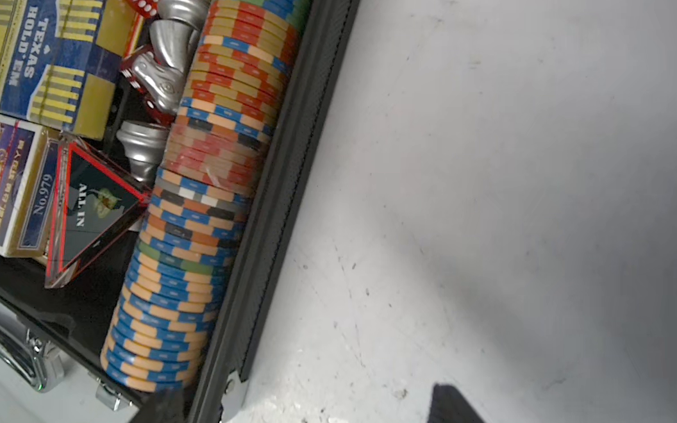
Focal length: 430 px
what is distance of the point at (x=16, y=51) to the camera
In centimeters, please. approx. 21.1 cm
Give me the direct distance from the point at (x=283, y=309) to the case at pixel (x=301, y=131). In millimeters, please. approx. 72 mm
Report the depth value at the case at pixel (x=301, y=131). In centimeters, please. approx. 16.6 cm
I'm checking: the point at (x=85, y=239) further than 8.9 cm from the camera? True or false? true
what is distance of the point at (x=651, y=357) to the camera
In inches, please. approx. 5.7 in
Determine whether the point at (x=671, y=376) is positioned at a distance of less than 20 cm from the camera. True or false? true
